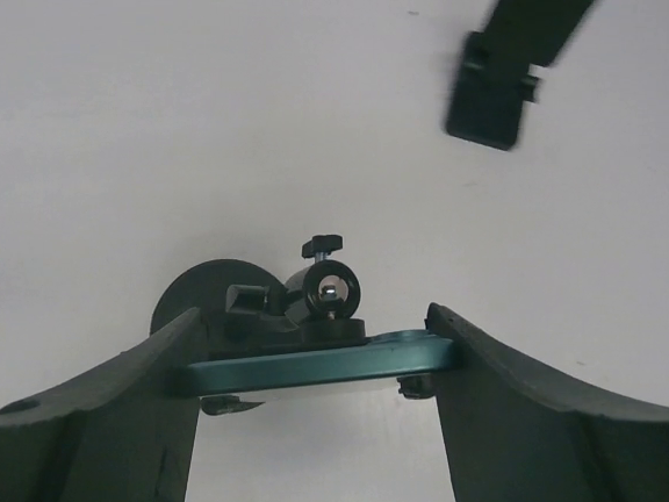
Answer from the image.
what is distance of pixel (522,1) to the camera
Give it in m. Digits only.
0.341

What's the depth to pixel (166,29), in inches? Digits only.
17.1

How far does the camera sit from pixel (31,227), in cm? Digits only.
37.2

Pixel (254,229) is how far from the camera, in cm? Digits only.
38.4

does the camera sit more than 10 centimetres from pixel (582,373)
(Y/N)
Y

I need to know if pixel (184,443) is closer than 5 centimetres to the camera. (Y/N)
N

